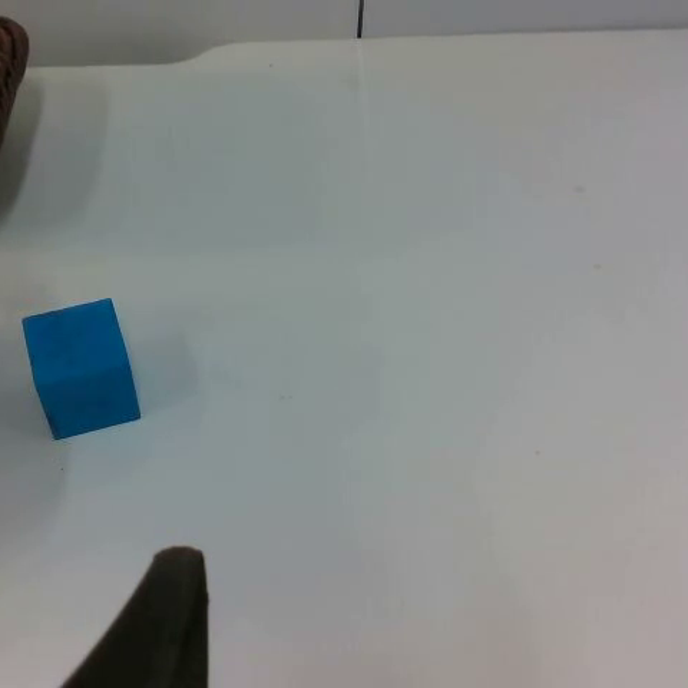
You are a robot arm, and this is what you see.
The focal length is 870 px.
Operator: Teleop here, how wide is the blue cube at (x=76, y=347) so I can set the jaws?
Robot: ~1.9 inches
